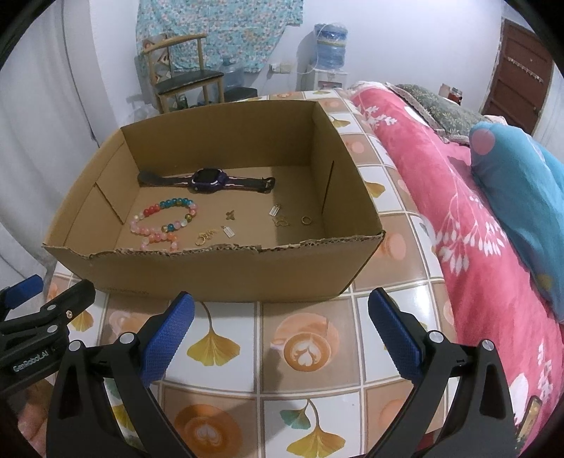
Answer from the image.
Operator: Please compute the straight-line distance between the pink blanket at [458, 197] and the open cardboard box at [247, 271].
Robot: Best guess: 35.1 cm.
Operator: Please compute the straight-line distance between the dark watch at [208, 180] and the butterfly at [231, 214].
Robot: Best guess: 6.7 cm.
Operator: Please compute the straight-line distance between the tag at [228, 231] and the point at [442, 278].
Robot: Best guess: 27.7 cm.
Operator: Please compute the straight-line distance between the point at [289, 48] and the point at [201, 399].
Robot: Best guess: 200.6 cm.
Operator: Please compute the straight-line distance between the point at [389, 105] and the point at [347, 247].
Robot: Best guess: 52.3 cm.
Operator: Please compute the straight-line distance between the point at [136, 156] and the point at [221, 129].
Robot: Best guess: 15.6 cm.
